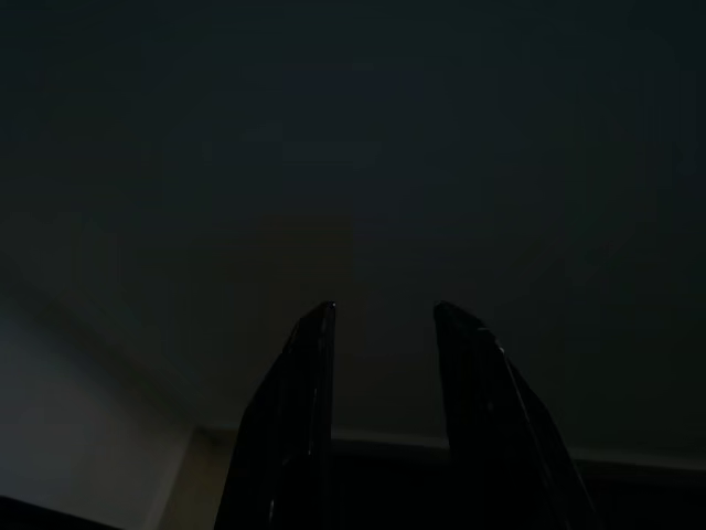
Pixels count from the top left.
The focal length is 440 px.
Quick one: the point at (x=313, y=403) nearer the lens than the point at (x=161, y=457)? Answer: Yes.
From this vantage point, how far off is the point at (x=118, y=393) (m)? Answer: 0.766
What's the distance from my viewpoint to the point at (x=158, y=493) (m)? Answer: 0.823
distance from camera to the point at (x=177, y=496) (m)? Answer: 0.844
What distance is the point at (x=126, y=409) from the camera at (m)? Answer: 0.777
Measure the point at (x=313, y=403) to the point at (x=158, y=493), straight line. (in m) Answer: 0.921
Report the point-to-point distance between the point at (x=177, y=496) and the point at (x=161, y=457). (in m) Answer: 0.086
